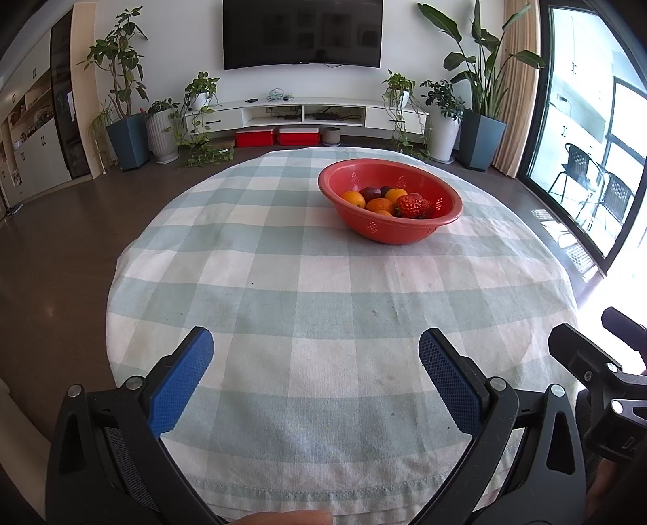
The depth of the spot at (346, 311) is 23.3 centimetres.
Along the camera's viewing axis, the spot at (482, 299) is 24.0 centimetres out.
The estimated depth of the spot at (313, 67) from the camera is 170.6 centimetres.
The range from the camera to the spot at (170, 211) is 36.0 centimetres.
